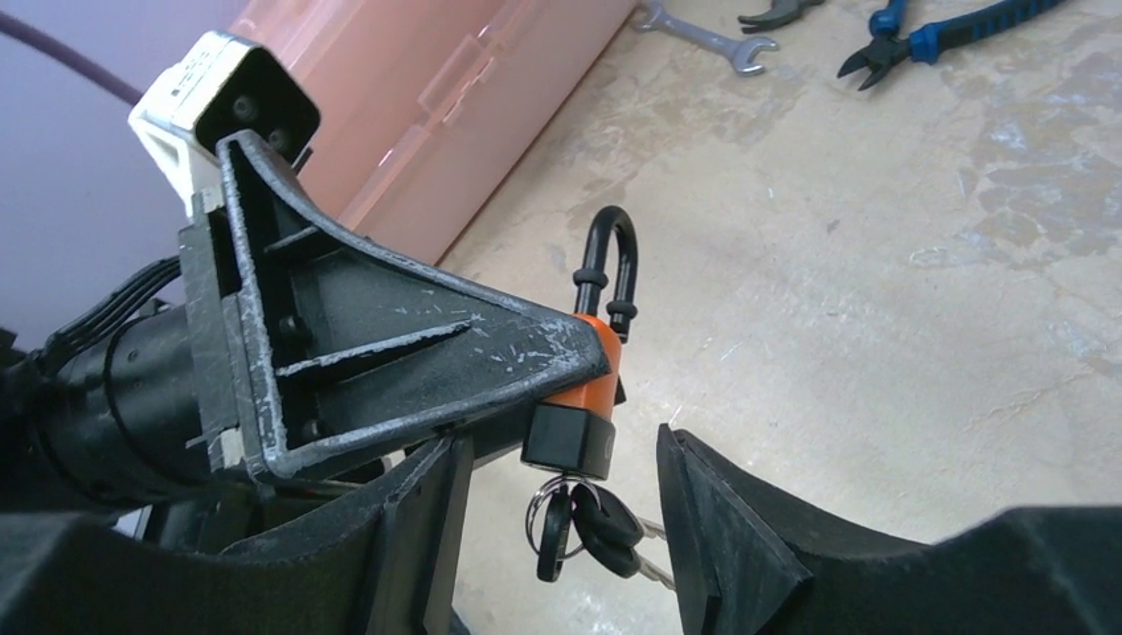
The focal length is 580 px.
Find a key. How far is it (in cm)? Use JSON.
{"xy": [609, 519], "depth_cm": 16.3}
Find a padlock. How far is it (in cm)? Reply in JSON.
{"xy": [570, 435], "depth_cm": 14.6}
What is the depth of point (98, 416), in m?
0.161
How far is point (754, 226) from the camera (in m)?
0.407
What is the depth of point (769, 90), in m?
0.446
